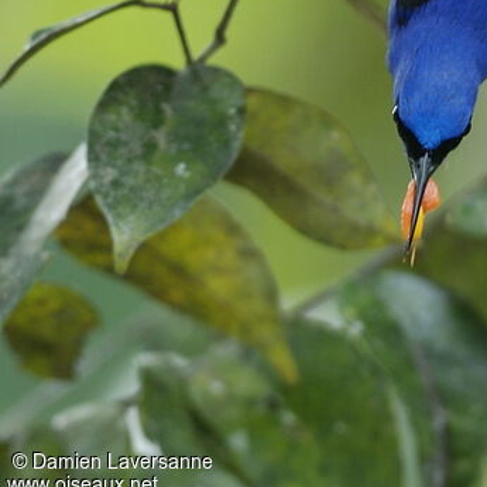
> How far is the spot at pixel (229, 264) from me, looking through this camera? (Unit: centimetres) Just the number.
45.1
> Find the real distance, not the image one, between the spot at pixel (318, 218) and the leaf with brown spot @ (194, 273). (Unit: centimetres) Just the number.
2.6
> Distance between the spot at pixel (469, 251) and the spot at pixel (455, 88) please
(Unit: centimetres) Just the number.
8.8
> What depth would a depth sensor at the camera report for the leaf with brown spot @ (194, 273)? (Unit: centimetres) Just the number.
45.0
